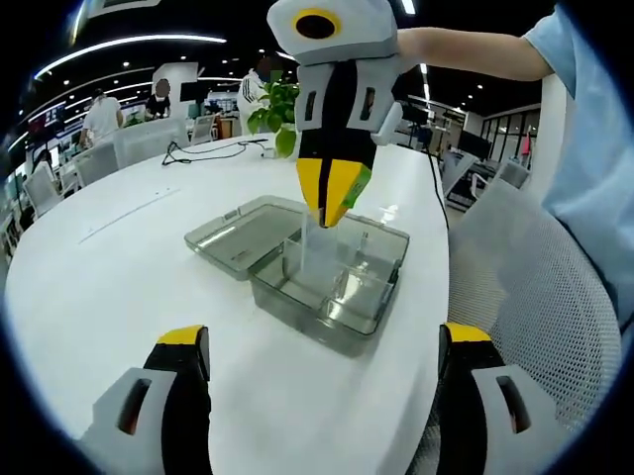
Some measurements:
How far back from the lens is pixel (311, 315)? Say it as you would aloud.
=> Fifteen centimetres.
Estimate the real-world distance between pixel (313, 157) and pixel (268, 84). Say it as you would aloud.
=> Sixty-nine centimetres.
In three-dimensional space, how far apart are pixel (304, 161) and pixel (311, 315)? Say it as you would aloud.
=> Eleven centimetres.
Say the depth of pixel (461, 119). Say it as you would aloud.
=> Four hundred twenty-six centimetres.
